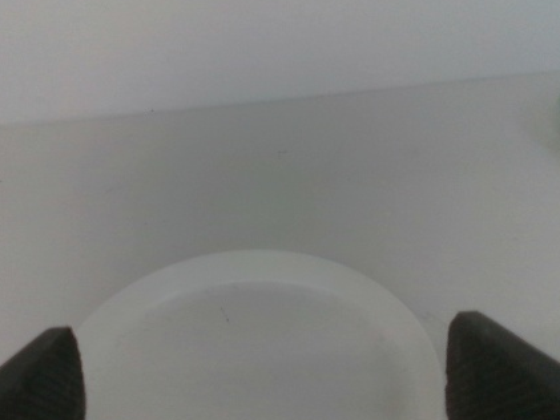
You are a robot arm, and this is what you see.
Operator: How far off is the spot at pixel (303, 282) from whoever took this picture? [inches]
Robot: 14.2 inches
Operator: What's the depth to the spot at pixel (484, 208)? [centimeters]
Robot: 43.8 centimeters
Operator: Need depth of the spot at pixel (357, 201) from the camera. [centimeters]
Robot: 45.2 centimeters
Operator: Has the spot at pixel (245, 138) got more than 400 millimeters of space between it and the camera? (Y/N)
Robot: Y
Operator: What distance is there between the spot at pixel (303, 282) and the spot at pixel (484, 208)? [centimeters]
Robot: 15.8 centimeters
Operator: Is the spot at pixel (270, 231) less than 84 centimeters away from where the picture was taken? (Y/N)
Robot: Y
